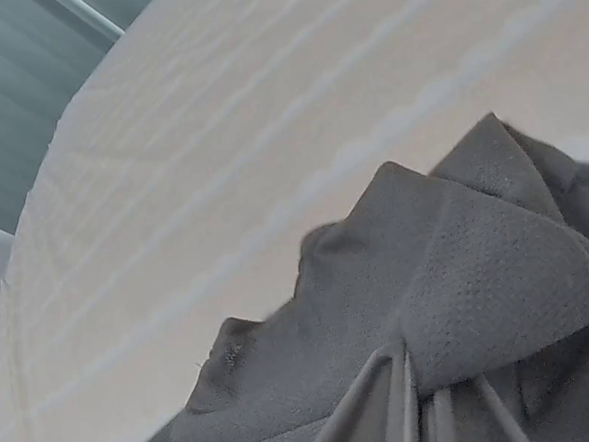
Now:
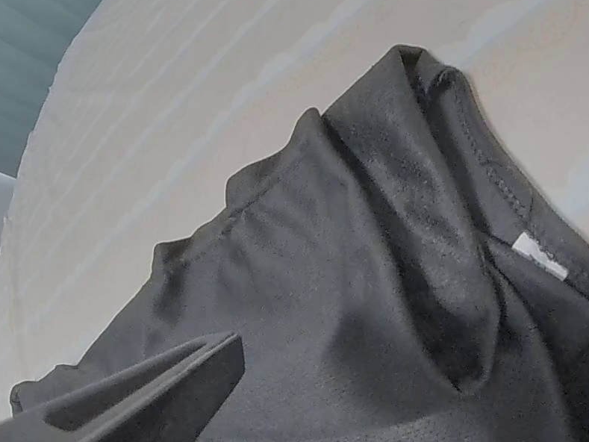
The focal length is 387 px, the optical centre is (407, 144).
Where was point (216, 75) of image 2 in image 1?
[267, 154]
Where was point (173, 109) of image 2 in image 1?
[213, 189]
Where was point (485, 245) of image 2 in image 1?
out of view
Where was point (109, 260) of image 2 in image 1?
[142, 357]
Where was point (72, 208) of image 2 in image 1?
[86, 287]
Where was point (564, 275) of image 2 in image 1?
out of view
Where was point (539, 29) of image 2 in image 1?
out of view
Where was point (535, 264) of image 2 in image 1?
out of view
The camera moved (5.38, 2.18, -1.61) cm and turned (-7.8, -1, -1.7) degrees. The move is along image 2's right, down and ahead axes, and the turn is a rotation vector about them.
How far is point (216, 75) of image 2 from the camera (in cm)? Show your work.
In image 1: (267, 154)
Lens distortion: too large to triangulate
Depth ≈ 27.4 cm
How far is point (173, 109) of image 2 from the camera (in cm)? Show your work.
In image 1: (213, 189)
Lens distortion: too large to triangulate
Depth ≈ 29.6 cm
